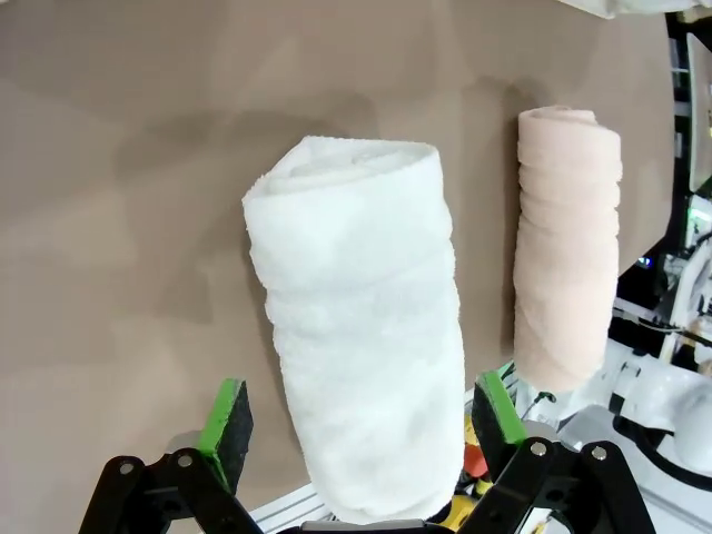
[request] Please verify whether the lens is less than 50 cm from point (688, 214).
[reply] No.
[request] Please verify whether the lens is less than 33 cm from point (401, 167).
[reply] Yes.
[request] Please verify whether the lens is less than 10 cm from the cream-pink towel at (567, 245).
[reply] No.
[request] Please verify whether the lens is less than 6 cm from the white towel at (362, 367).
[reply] No.
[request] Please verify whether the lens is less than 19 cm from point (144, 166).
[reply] Yes.
